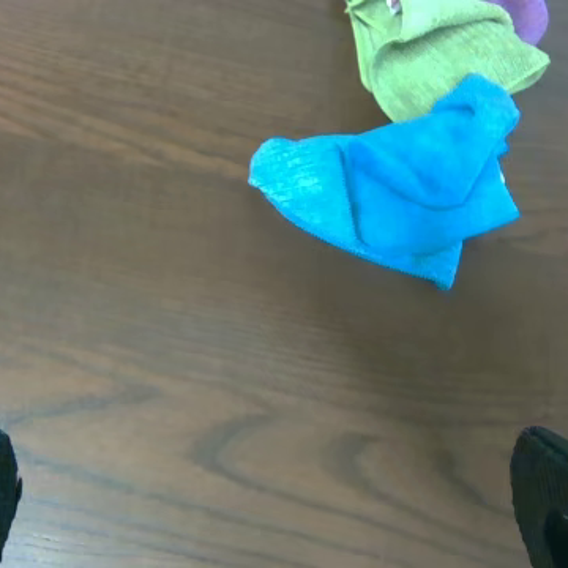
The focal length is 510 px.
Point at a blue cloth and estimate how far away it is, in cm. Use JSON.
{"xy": [395, 191], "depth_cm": 41.9}
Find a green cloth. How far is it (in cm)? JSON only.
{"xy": [447, 38], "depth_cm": 44.1}
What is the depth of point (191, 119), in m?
0.44
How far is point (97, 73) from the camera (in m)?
0.45
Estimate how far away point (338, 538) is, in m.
0.34
